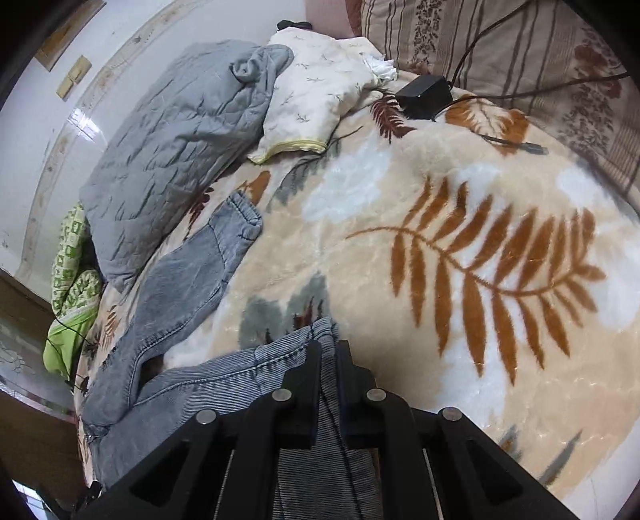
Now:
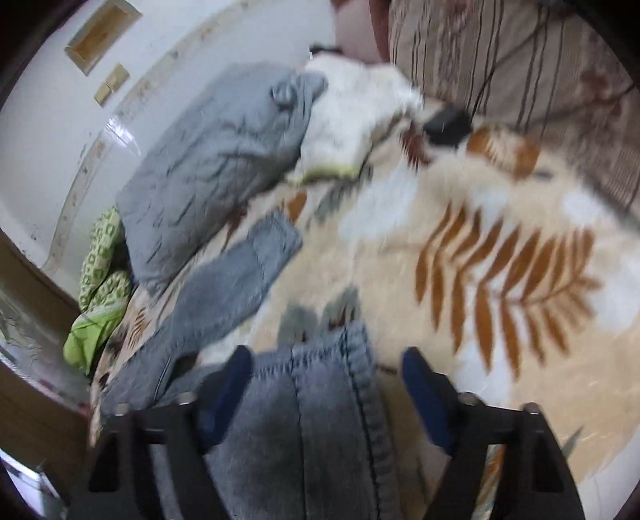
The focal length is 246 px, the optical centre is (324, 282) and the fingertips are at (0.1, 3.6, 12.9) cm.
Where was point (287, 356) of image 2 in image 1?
[251, 358]
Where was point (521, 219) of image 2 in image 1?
[513, 196]
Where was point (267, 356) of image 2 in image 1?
[230, 358]
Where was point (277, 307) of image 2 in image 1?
[237, 301]
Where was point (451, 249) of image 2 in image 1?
[432, 231]
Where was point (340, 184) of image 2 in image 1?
[305, 160]
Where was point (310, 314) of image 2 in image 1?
[273, 309]
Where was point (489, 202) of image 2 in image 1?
[475, 176]
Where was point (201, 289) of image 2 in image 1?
[162, 284]
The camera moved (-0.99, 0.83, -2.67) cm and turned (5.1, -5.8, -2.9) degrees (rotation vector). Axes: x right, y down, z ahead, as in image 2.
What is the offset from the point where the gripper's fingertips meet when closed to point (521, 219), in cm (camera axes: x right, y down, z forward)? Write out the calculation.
Match in image 1: (513, 196)
Lens distortion: too large to triangulate
Depth by eye ≈ 13.8 cm
Right of the camera ≈ 15.0 cm
Down from the camera ≈ -4.8 cm
Offset = (right, down, depth) − fingertips = (15.0, -4.8, 13.8) − (0.1, 3.6, 12.9) = (14.9, -8.4, 0.9) cm
Between the fingers? no
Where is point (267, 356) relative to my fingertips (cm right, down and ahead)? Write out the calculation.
Match in image 1: (230, 358)
Lens distortion: too large to triangulate
Depth by eye ≈ 19.6 cm
Right of the camera ≈ -4.8 cm
Down from the camera ≈ 6.2 cm
Offset = (right, down, depth) − fingertips = (-4.8, 6.2, 19.6) − (0.1, 3.6, 12.9) = (-4.9, 2.6, 6.7) cm
Between the fingers? no
